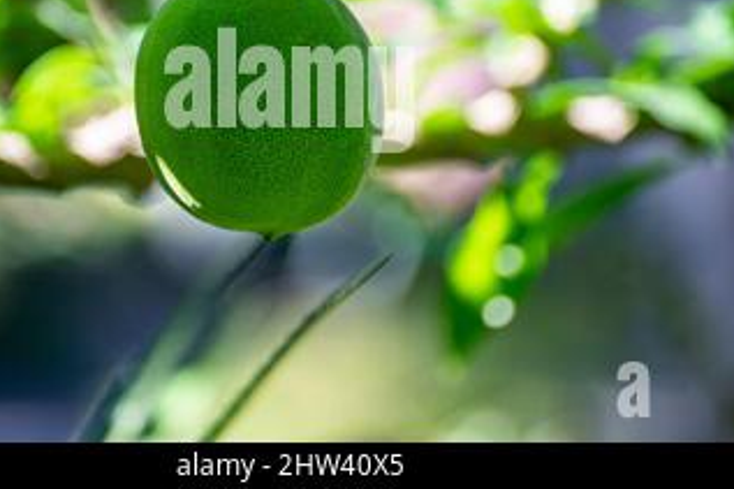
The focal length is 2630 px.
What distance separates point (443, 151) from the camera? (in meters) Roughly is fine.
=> 1.38
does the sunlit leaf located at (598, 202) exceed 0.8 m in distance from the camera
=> Yep
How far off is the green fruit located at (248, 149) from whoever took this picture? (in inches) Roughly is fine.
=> 36
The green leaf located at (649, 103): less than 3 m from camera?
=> Yep
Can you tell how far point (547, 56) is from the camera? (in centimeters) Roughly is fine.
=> 147
